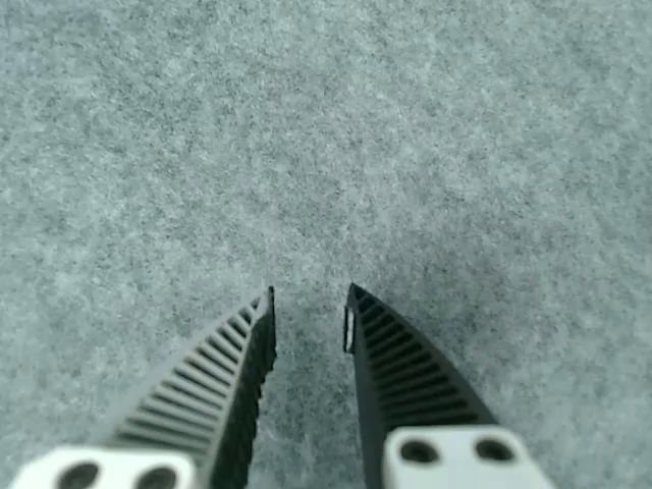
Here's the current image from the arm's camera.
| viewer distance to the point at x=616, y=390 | 17.5 cm |
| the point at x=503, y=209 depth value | 17.0 cm |
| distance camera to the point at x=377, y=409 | 8.2 cm |
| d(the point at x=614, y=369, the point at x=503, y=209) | 7.4 cm |
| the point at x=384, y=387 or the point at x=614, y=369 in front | the point at x=384, y=387 |
